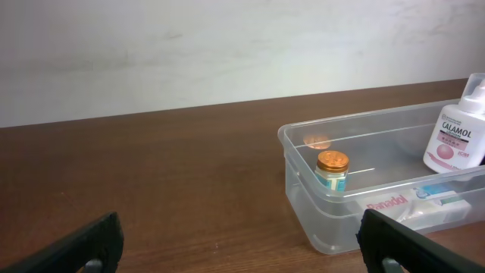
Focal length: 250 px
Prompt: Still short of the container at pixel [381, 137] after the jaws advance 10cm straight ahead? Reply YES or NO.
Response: YES

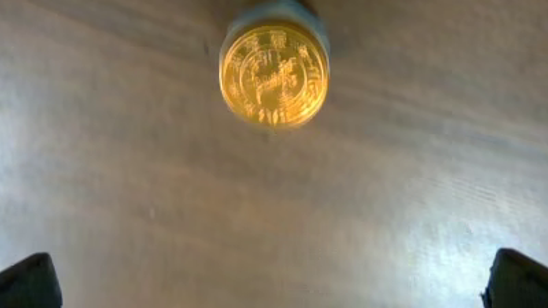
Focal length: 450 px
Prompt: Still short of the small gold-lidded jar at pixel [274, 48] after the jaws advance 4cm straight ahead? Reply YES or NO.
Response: YES

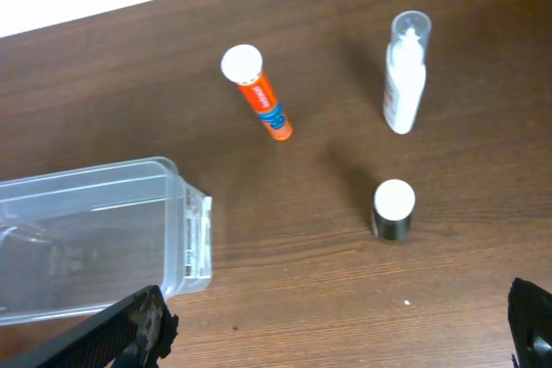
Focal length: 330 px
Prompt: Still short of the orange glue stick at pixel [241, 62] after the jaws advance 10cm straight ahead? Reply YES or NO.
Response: YES

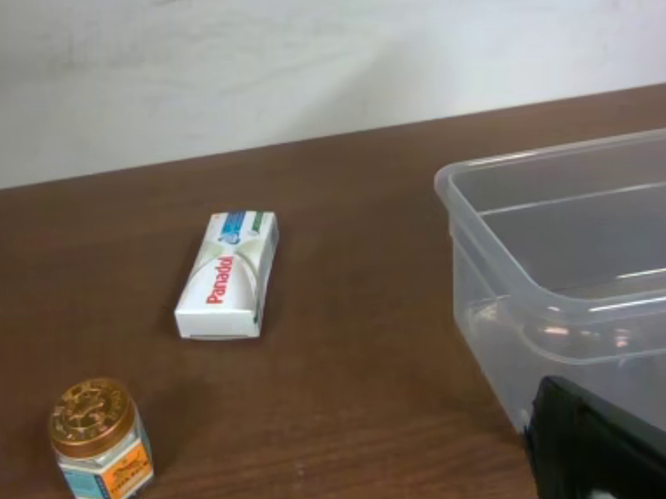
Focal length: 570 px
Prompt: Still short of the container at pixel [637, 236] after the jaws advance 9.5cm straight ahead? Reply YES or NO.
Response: YES

